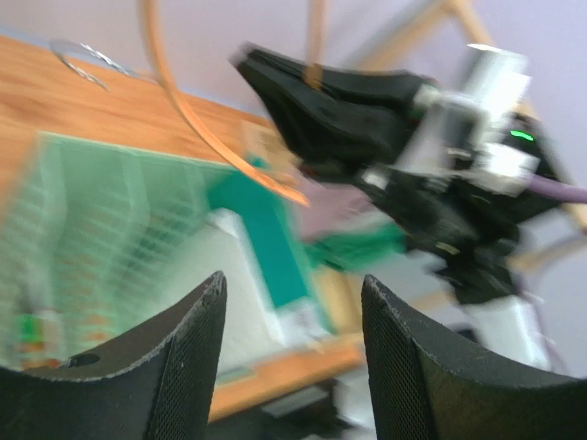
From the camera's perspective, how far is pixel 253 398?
74.0 centimetres

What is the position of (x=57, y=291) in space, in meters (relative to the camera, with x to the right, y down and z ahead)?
(-0.324, 0.098, 0.565)

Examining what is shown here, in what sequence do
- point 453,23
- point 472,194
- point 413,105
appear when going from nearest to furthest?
point 413,105, point 472,194, point 453,23

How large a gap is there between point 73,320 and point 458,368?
1.861ft

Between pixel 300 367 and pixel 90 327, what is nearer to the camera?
pixel 90 327

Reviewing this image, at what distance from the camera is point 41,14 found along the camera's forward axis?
717mm

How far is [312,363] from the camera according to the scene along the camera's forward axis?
0.88 m

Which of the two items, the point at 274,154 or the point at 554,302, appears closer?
the point at 554,302

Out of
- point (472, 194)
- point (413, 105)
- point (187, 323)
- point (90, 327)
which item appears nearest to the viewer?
point (187, 323)

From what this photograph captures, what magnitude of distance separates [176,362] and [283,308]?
423mm

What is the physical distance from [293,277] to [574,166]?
0.61 meters

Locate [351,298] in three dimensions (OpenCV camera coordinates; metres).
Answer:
(0.144, 0.197, 1.034)

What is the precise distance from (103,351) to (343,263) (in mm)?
770

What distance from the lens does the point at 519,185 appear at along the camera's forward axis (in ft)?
0.89

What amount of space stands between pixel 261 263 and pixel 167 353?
1.452 feet

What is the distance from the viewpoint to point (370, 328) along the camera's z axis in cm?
12.2

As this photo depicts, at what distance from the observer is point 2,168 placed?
2.020 feet

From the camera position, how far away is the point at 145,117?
86.2 centimetres

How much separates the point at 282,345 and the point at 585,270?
61.0cm

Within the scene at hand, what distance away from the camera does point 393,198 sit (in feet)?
0.96

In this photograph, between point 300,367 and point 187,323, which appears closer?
point 187,323

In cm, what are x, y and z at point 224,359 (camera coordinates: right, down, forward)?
(-8.9, 18.0, 53.1)

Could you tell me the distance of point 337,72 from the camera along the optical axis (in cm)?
27.5
